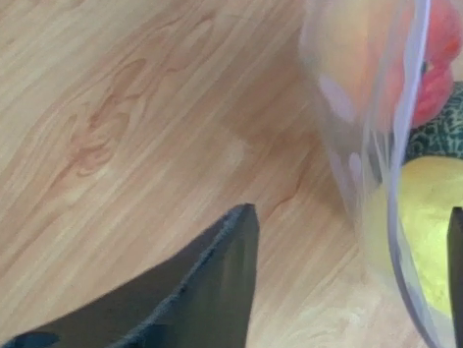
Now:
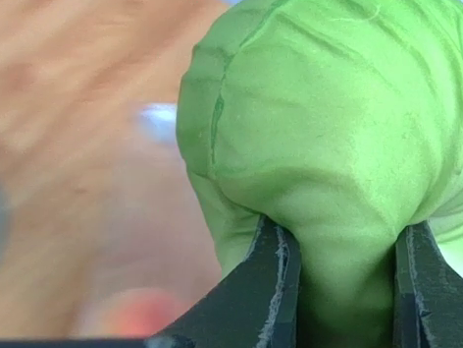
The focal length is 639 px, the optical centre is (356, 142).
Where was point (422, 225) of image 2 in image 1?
moved
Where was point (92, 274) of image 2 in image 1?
[119, 65]
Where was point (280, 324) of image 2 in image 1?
on the gripper
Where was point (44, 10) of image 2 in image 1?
out of view
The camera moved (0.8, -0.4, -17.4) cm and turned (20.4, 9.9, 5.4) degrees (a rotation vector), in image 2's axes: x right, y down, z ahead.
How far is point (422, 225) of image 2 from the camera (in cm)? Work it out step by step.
Same point in image 1: it moved, so can't triangulate
Depth ~ 12.7 cm
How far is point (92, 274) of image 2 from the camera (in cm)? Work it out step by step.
Same point in image 1: (119, 65)
Lens distortion: small
With the camera's turn undone = (119, 65) rotated by (-20.4, -9.9, -5.4) degrees = (-22, 331)
Disparity in x = -22 - 92 = -114 px
Pixels from centre = -22 - 356 = -378 px
Depth = (focal length * move right - pixels from centre * move ahead) / disparity = (639 * 0.8 - (-378) * (-17.4)) / (-114) = (511.2 - 6577.2) / (-114) = -6066 / (-114) = 53.2 cm
